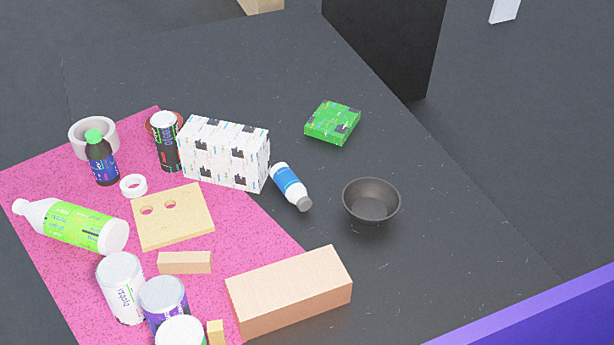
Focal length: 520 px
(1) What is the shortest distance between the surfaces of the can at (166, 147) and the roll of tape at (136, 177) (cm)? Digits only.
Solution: 5
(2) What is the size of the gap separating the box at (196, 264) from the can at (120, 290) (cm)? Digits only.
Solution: 4
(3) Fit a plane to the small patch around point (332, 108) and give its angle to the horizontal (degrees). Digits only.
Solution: 0
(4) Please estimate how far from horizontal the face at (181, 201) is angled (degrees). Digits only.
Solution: 2
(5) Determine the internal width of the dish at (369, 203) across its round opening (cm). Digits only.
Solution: 11
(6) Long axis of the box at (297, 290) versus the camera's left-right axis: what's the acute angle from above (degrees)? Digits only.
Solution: 23
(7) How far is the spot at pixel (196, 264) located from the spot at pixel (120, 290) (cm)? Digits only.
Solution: 16
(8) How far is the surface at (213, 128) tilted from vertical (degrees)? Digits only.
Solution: 90
